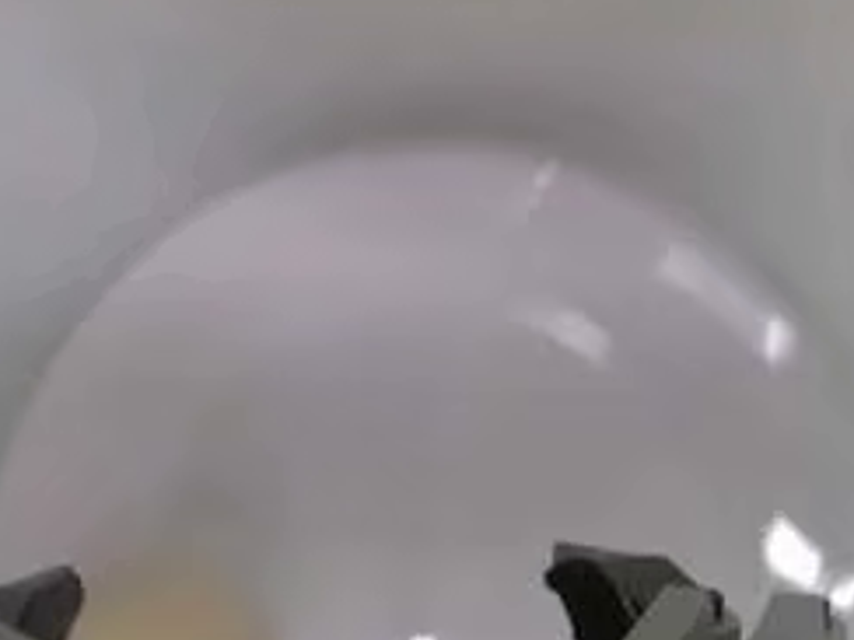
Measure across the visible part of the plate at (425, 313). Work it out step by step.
Actual size: about 29.5 cm
Opposite edges: (23, 429), (831, 393)
Size in the image = sqrt((831 - 23)^2 + (429 - 393)^2) = 809 px
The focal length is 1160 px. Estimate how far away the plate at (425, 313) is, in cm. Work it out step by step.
Depth = focal length * actual size / size in the image = 1160 * 29.5 / 809 = 42.3 cm
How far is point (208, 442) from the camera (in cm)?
40.2
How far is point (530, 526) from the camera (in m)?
0.412
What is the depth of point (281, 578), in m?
0.403
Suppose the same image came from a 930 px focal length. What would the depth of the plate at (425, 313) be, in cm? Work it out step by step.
Depth = focal length * actual size / size in the image = 930 * 29.5 / 809 = 33.9 cm
